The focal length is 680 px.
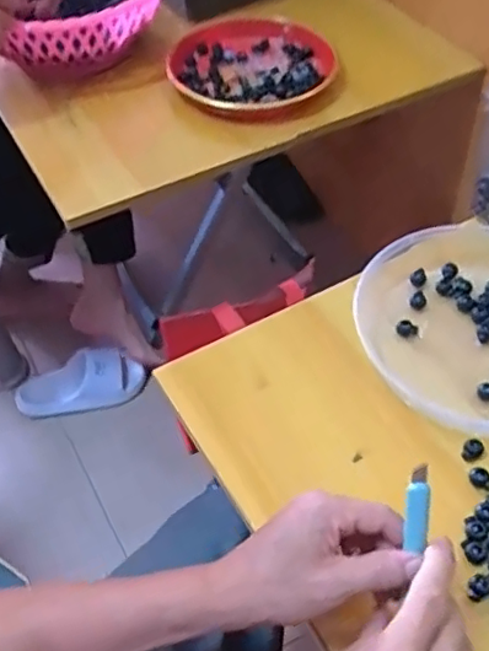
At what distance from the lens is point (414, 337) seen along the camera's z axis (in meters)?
0.632

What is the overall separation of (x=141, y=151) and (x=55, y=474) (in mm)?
598

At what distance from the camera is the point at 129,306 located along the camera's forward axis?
120.2cm

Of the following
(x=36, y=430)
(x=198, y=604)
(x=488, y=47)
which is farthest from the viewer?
(x=488, y=47)

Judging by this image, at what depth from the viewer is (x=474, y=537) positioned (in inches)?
19.68

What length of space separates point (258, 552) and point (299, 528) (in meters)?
0.030

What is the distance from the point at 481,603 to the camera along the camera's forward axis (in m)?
0.475

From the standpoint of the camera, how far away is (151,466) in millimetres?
1200

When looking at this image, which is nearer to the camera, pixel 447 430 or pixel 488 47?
pixel 447 430

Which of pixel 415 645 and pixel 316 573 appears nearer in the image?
pixel 415 645

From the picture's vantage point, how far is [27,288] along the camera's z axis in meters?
1.267

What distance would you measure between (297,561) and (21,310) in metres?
1.001

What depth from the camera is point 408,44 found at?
109.4 cm

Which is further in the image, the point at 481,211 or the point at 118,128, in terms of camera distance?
the point at 118,128

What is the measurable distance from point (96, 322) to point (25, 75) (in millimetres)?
431

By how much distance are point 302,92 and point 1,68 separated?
0.494 m

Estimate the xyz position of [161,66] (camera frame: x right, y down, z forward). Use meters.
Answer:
(-0.109, -0.339, 0.911)

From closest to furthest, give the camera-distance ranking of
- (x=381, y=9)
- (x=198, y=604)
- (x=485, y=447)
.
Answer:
(x=198, y=604)
(x=485, y=447)
(x=381, y=9)

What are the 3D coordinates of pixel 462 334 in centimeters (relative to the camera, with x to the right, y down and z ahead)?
(20.0, 0.9, 62.9)

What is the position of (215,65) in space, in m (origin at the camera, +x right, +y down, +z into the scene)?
(-0.040, -0.354, 0.950)

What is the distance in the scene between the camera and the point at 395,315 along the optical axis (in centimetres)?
65.4

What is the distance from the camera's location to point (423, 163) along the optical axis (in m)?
1.294

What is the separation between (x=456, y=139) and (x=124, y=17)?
659 mm
